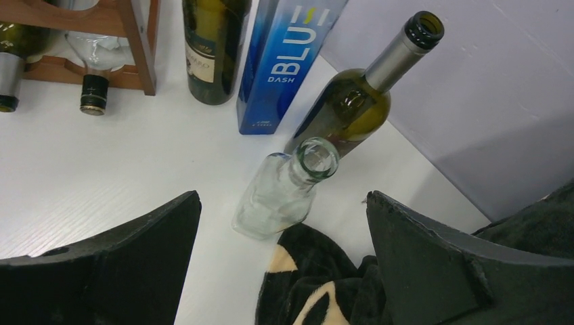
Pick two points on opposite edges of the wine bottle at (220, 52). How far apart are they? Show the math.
Physical span ~ 6.7 cm
Endpoints: (186, 52), (240, 52)
Span in the image = 240 - 186 = 54 px
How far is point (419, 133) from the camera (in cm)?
54.7
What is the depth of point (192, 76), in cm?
40.6
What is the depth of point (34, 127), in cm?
38.5
